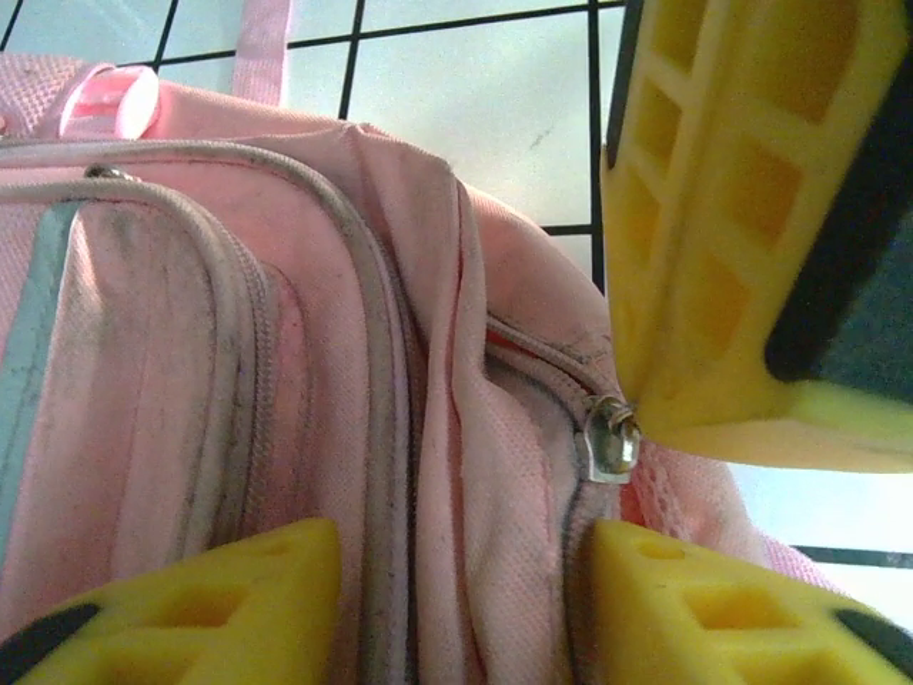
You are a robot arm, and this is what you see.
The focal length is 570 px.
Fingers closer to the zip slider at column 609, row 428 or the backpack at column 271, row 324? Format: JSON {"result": "zip slider"}
